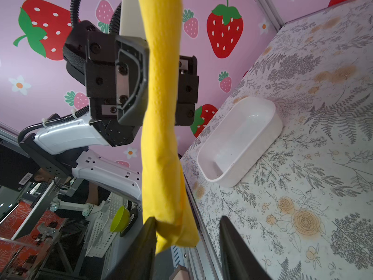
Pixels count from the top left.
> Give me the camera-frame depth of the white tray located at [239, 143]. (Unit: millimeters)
476
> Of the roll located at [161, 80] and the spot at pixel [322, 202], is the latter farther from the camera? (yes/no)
yes
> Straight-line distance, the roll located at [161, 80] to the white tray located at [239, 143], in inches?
17.7
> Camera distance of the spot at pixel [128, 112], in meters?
0.110
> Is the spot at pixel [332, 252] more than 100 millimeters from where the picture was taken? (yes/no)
yes
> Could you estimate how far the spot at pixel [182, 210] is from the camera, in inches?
3.6
